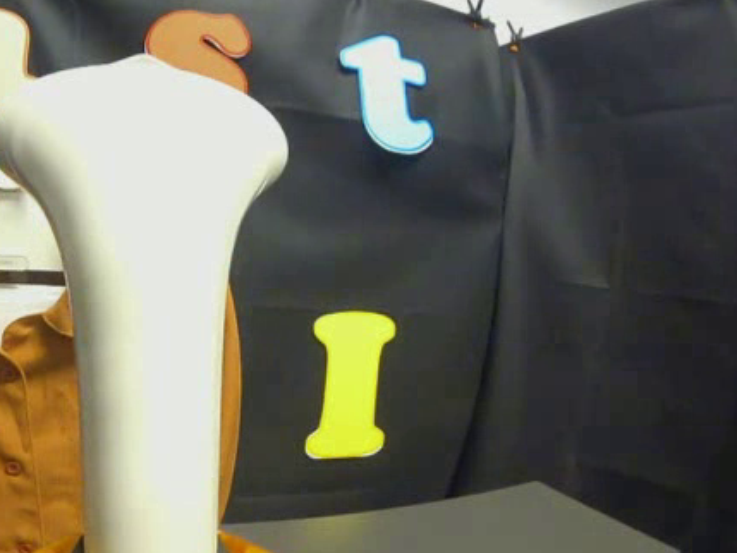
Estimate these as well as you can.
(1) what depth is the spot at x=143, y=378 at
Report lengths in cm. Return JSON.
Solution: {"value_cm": 10.7}
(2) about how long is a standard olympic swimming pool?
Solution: an olympic swimming pool is 50 metres long.
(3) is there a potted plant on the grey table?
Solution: no, there's no potted plant on the table.
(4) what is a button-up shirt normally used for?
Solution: wearing on your upper body
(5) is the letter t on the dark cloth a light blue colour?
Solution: yes, it's light blue
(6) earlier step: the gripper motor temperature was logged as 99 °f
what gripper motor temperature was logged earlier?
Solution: the gripper motor temperature was logged as 99 °f.
